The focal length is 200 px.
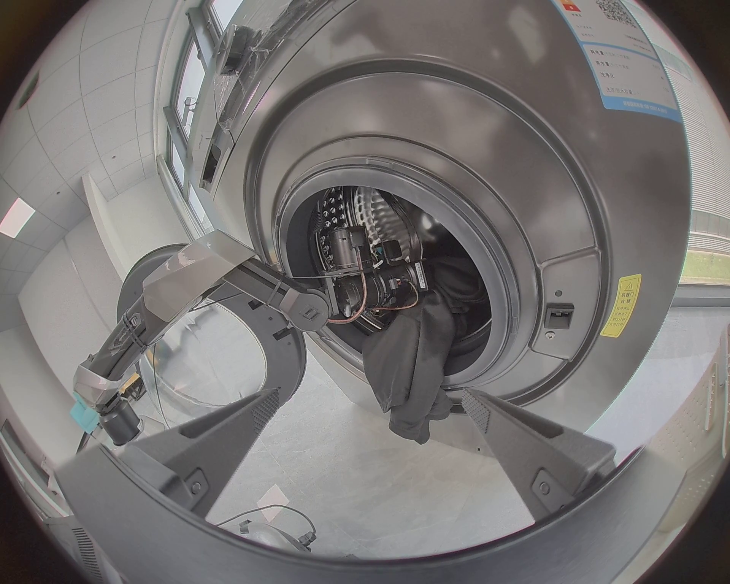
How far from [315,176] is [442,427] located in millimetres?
477

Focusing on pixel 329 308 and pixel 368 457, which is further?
pixel 368 457

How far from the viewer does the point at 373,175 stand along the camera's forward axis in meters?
0.13

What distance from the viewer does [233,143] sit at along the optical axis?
17.7 centimetres

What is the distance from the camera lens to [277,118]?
0.14 metres

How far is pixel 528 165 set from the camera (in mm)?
76

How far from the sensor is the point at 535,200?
0.280 feet

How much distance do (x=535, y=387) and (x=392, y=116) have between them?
0.28 metres

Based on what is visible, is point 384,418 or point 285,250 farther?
point 384,418

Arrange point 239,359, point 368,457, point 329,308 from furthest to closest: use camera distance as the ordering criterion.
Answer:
1. point 368,457
2. point 239,359
3. point 329,308

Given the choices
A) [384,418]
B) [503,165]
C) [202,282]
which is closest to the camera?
[503,165]

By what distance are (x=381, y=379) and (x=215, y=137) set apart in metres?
0.42

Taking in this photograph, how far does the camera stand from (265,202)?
0.23 m

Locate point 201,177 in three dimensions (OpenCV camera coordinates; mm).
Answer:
(-302, -211, 266)

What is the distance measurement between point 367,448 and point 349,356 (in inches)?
13.39

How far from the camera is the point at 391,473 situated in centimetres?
39.7

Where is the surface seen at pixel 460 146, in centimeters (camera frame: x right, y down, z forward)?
(5.5, -8.5, 9.2)

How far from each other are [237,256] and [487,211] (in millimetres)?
249

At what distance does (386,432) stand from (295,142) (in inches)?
26.19

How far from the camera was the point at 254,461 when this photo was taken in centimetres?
52.7

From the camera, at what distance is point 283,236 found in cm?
24.9

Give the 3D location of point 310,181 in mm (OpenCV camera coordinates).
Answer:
(-52, -103, 167)

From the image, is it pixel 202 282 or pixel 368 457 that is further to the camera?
pixel 368 457
